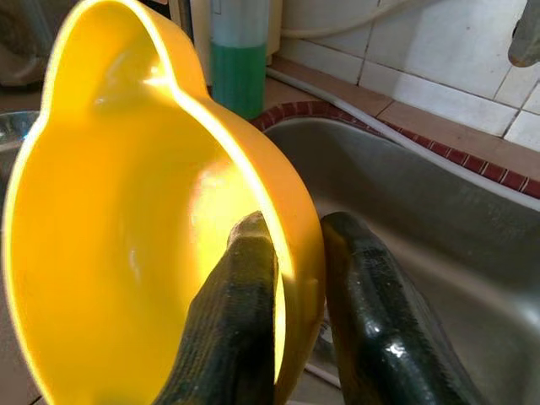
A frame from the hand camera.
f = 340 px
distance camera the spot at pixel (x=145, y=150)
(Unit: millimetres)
144
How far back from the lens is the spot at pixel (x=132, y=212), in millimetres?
158
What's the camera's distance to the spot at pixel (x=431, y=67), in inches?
16.0
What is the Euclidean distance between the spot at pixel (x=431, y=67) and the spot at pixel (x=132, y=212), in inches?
15.5
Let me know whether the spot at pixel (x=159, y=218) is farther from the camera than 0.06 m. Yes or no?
Yes.
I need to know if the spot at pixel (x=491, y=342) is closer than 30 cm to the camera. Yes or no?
No.
